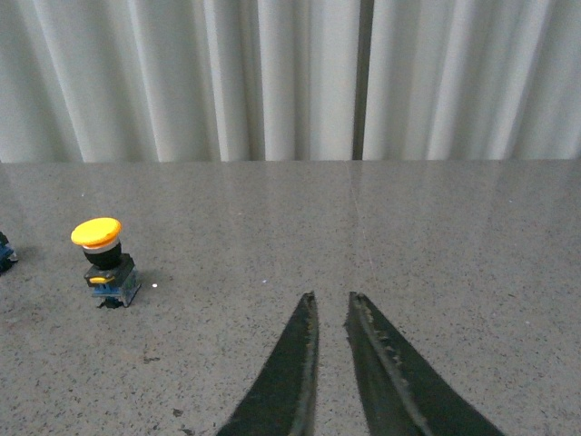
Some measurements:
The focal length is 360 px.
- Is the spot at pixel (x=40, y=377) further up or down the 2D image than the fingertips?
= down
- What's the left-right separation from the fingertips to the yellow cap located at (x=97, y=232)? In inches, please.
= 6.7 to the left
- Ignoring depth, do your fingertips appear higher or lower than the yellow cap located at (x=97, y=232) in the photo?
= lower
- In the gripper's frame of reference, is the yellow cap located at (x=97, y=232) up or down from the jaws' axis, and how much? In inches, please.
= 3.4 down
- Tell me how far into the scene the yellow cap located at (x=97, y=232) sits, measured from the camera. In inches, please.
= 11.8
